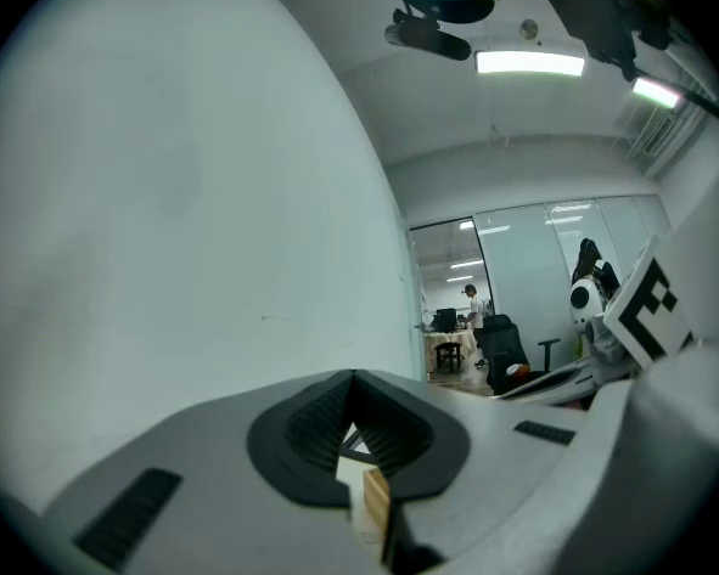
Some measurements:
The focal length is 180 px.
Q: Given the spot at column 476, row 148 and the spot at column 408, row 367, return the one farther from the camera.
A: Looks like the spot at column 476, row 148.
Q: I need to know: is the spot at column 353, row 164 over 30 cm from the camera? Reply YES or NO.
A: YES
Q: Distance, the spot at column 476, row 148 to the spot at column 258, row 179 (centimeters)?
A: It comes to 293.1 cm.
